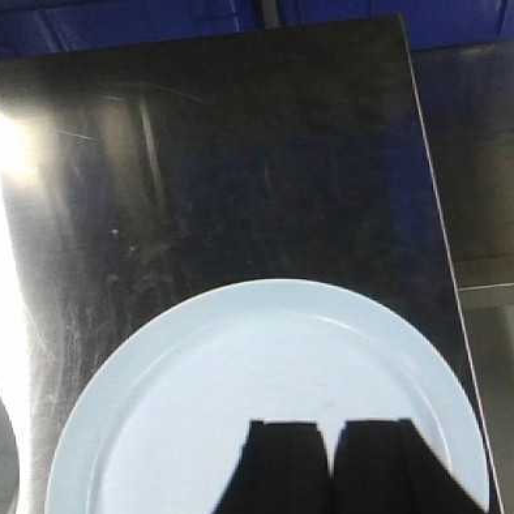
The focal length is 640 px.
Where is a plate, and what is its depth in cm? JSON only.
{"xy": [273, 351], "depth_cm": 32.0}
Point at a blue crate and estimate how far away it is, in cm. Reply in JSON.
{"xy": [441, 22], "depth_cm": 93.4}
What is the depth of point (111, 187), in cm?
38.4
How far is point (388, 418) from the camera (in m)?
0.305
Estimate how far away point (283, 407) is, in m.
0.306
